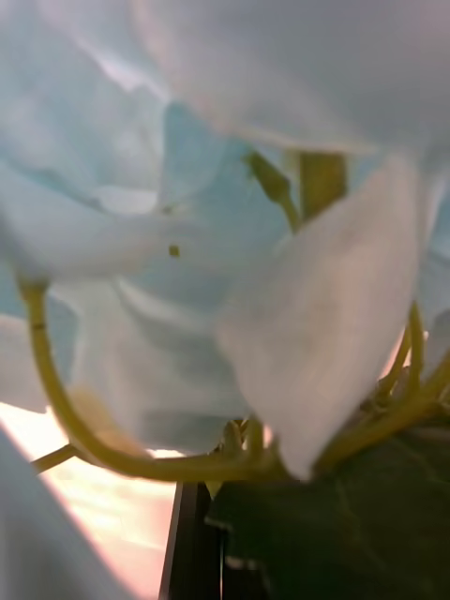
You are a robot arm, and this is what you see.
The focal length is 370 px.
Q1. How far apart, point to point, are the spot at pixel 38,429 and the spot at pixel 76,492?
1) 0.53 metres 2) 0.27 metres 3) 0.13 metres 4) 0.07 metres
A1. 4

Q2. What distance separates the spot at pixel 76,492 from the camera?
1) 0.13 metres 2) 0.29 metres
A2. 2

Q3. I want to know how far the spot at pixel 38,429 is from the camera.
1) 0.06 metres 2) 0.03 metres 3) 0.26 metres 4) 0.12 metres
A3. 3

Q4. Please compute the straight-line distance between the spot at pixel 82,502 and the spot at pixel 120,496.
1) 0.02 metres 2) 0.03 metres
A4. 2

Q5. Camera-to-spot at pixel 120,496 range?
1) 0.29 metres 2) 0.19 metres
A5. 1

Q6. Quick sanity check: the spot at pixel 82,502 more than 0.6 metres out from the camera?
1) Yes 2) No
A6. 2

